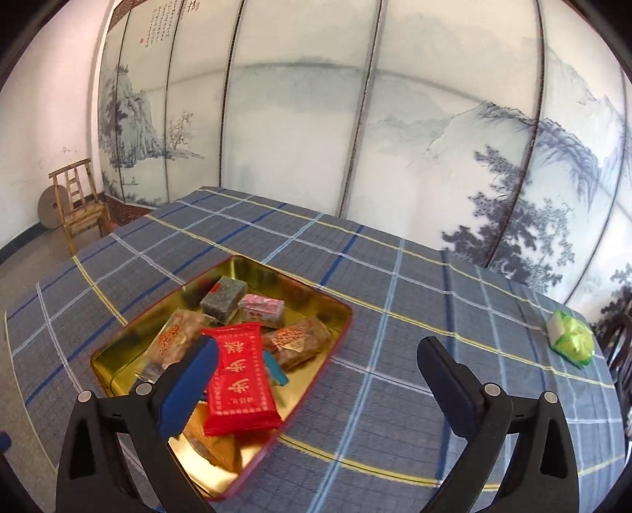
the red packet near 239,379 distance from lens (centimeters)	18
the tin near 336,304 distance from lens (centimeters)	27
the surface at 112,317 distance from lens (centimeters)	24
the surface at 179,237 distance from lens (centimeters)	42
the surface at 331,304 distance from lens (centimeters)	28
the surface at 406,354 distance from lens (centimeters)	28
